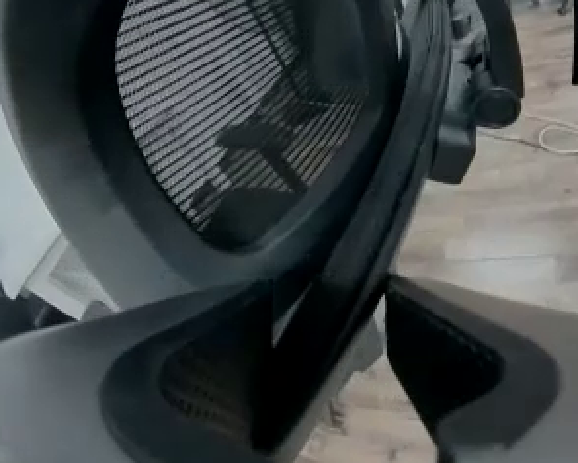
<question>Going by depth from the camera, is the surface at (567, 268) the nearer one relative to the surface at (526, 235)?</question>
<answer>yes</answer>
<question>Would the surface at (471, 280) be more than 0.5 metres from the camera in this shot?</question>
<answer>yes</answer>
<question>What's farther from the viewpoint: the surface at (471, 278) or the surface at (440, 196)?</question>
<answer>surface at (440, 196)</answer>
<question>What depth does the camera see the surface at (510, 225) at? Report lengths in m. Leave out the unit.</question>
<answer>0.962</answer>
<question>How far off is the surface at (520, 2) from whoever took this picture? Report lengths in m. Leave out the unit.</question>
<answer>1.546</answer>
